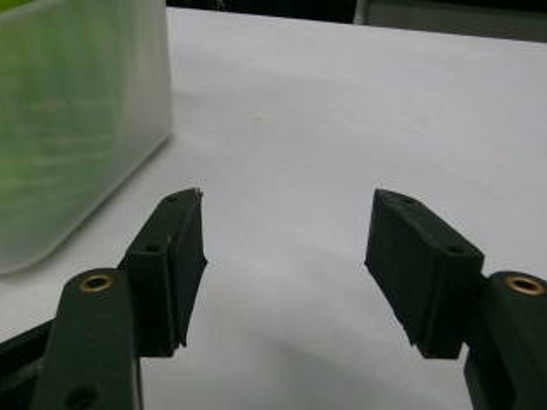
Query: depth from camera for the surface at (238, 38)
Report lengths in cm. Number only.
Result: 34.3
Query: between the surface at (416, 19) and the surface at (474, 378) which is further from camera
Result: surface at (416, 19)
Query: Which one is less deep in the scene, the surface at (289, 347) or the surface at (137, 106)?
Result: surface at (289, 347)
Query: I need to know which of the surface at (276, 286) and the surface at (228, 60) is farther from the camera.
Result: surface at (228, 60)
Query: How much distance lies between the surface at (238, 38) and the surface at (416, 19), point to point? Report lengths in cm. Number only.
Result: 136.5
